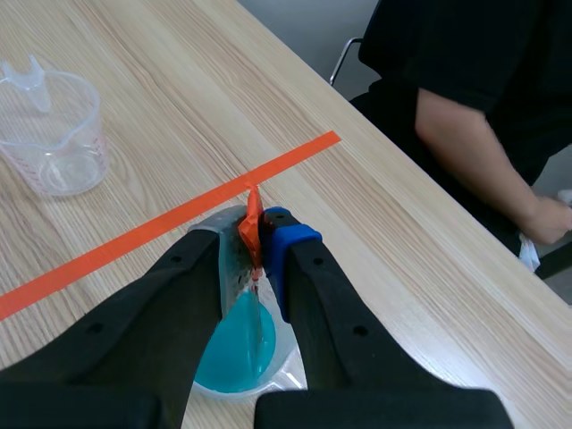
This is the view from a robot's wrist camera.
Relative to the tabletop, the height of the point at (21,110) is 54 millimeters.
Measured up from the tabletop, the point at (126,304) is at 250 millimeters.
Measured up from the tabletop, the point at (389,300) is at 0 millimeters.
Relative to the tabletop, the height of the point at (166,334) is 240 millimeters.
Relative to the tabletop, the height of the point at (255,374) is 26 millimeters.
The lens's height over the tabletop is 324 millimeters.
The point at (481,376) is 0 millimeters above the tabletop.
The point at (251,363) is 20 millimeters above the tabletop.
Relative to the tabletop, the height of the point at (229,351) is 18 millimeters.
